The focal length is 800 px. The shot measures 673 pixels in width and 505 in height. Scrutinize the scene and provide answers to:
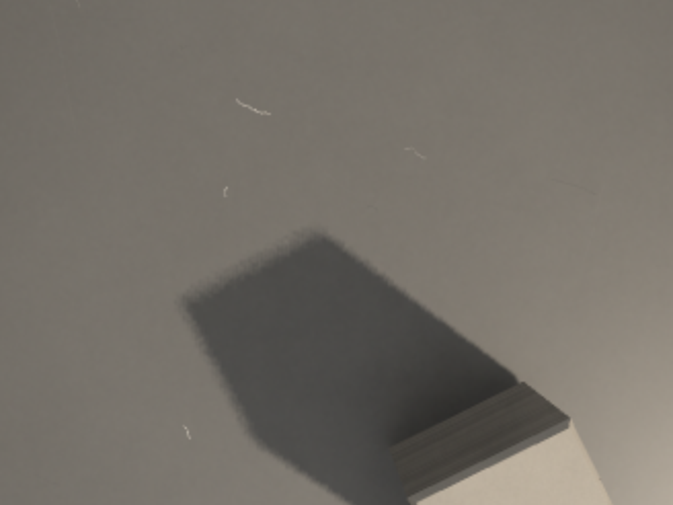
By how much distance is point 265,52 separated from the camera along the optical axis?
8.49 inches

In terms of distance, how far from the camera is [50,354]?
21.8 centimetres

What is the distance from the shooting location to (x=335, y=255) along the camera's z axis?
8.65 inches

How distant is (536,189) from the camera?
22.1 centimetres

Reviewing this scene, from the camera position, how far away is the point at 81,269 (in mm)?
217

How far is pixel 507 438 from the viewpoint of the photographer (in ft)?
0.622
